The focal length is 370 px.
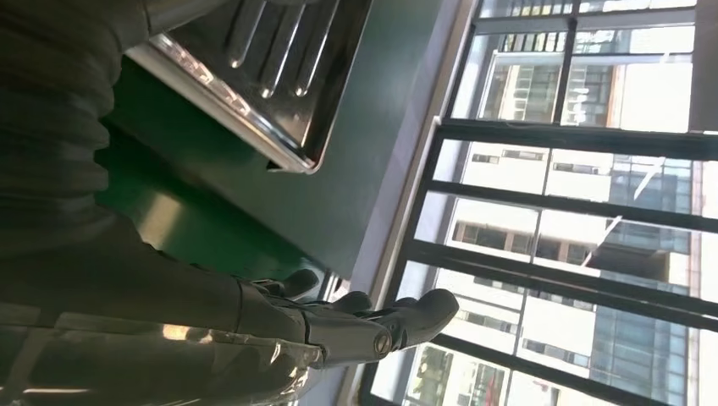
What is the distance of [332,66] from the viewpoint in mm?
353
